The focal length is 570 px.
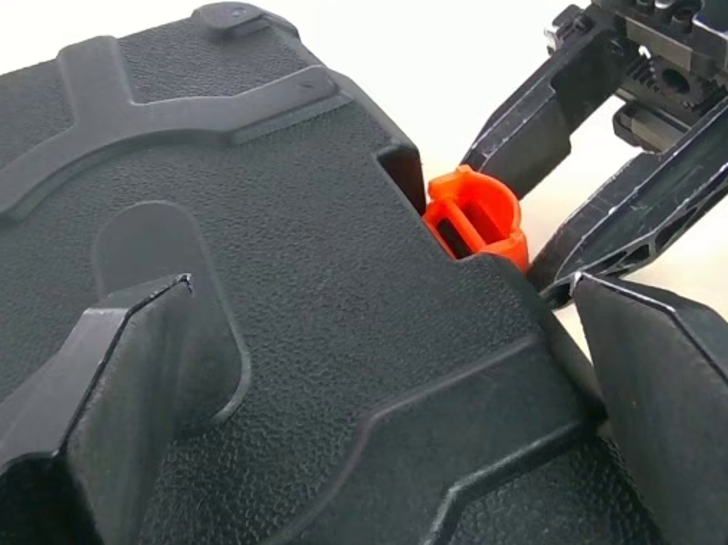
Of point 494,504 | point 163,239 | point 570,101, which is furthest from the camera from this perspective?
point 570,101

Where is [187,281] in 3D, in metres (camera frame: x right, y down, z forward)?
(-0.030, 0.002, 0.095)

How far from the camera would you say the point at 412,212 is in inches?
5.37

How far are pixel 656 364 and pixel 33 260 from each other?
13.4 centimetres

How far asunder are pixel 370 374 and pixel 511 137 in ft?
0.266

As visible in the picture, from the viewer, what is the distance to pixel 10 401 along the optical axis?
0.062m

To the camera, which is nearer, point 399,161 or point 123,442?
point 123,442

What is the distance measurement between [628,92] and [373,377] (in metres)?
0.113

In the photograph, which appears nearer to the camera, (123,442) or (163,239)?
(123,442)

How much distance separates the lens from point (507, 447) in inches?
3.91

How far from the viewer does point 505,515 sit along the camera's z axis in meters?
0.095

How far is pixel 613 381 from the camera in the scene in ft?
0.295

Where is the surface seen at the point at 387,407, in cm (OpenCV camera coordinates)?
(0.4, 2.5, 10.4)

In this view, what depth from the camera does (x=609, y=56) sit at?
152 mm

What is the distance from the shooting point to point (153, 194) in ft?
0.478

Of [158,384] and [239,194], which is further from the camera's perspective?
[239,194]

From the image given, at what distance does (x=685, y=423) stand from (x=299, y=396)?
0.063m

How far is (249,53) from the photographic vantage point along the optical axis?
18.0 centimetres

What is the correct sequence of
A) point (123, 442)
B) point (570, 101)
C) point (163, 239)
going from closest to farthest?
point (123, 442) < point (163, 239) < point (570, 101)

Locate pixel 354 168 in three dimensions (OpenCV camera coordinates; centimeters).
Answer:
(-0.3, -2.7, 14.7)

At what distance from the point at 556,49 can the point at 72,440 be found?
14.9 centimetres

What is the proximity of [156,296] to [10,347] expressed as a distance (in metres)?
0.060

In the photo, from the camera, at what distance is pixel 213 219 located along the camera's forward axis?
138 millimetres
